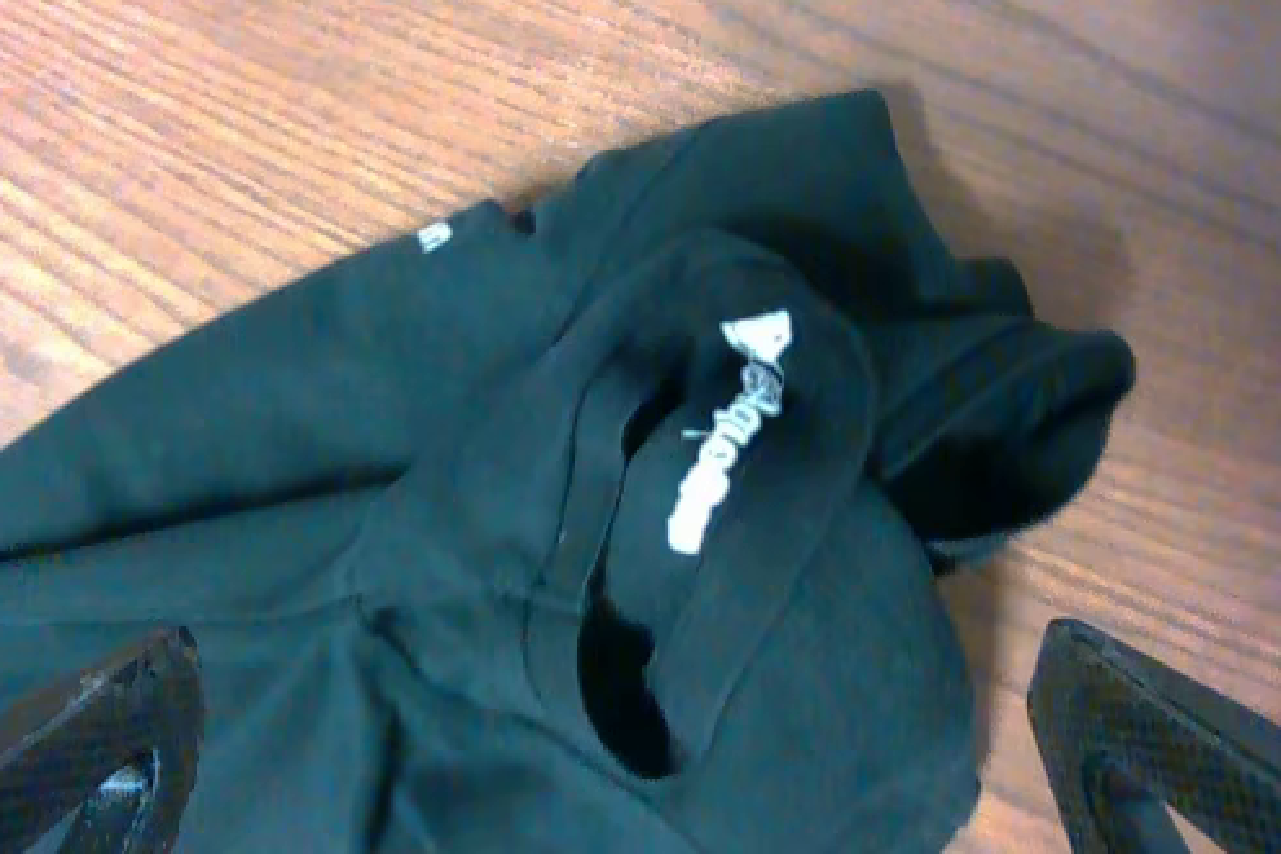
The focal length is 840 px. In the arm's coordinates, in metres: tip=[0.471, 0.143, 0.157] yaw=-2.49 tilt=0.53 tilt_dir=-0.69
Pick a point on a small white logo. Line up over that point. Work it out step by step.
Small white logo: at (759, 335)
Where the gripper would land: (667, 576)
Gap right in the image ≈ 0.021 m
Gap up in the image ≈ 0.054 m
Image right, in the arm's axes = (cos(yaw), sin(yaw)) = (cos(-2.49), sin(-2.49)) = (-0.795, -0.606)
Image up, in the arm's axes = (-sin(yaw), cos(yaw)) = (0.606, -0.795)
Move = gap right × image right + gap up × image up = 0.021 × (-0.795, -0.606) + 0.054 × (0.606, -0.795) = (0.016, -0.056) m
Goal = tip + move = (0.471, 0.143) + (0.016, -0.056) = (0.487, 0.087) m
Distance to move = √(0.016² + (-0.056)²) = 0.058 m
Lined up already (within 0.02 m)? 0.058 ≥ 0.02, so no
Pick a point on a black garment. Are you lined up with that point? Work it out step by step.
Black garment: at (438, 490)
Where the gripper would land: (667, 576)
Gap right in the image ≈ -0.060 m
Gap up in the image ≈ 0.018 m
Image right, in the arm's axes = (cos(yaw), sin(yaw)) = (cos(-2.49), sin(-2.49)) = (-0.795, -0.606)
Image up, in the arm's axes = (-sin(yaw), cos(yaw)) = (0.606, -0.795)
Move = gap right × image right + gap up × image up = -0.060 × (-0.795, -0.606) + 0.018 × (0.606, -0.795) = (0.059, 0.022) m
Goal = tip + move = (0.471, 0.143) + (0.059, 0.022) = (0.530, 0.165) m
Distance to move = √(0.059² + 0.022²) = 0.063 m
Lined up (within 0.02 m)? 0.063 ≥ 0.02, so no
